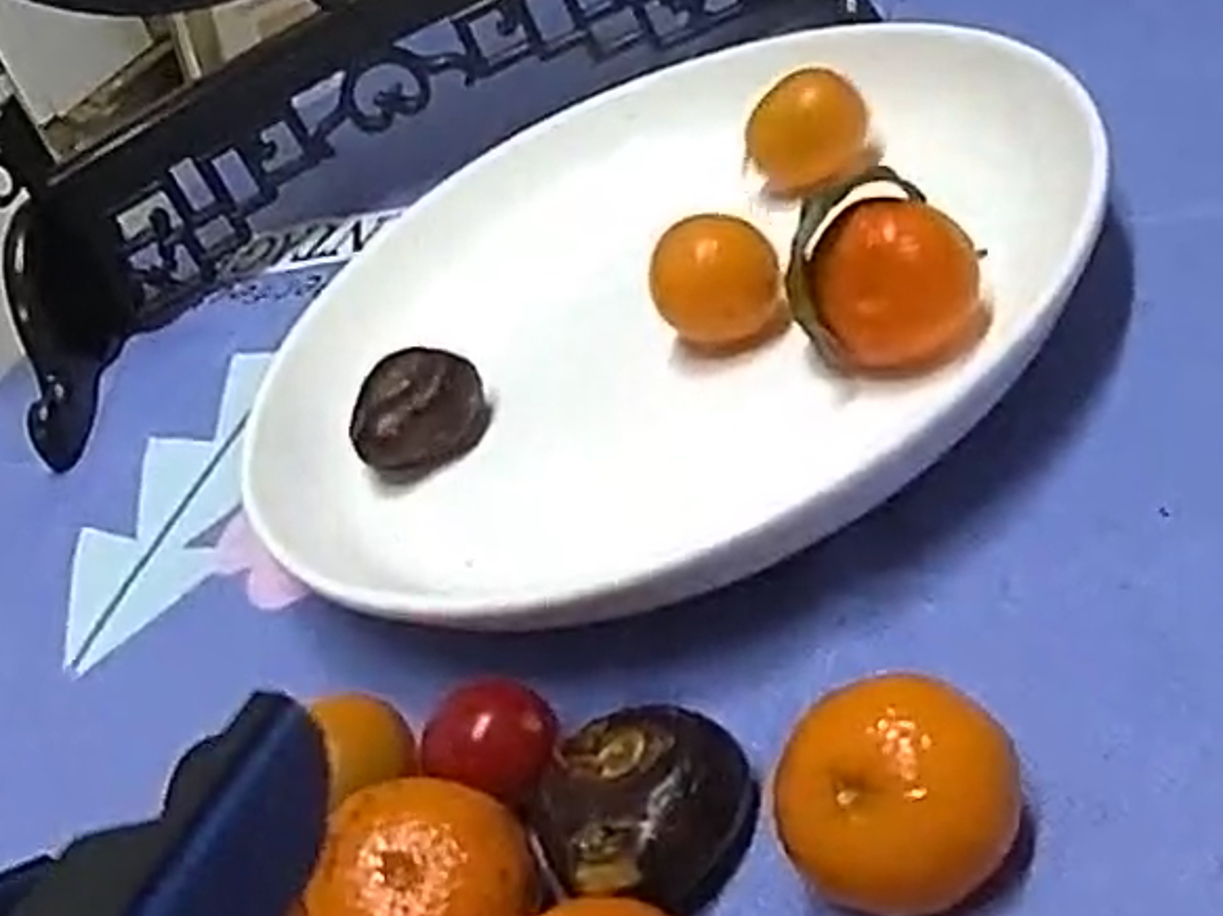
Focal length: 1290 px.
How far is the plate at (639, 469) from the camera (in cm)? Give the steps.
True size ≈ 24.3 cm
Edge pixels: (260, 541), (1100, 121)
Size in the image = √((1100 − 260)² + (541 − 121)²) = 939 px
Distance from the camera = focal length × true size / size in the image = 1290 × 24.3 / 939 = 33.4 cm
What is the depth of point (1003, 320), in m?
0.312
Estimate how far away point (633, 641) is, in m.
0.284
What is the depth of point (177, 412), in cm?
46.8
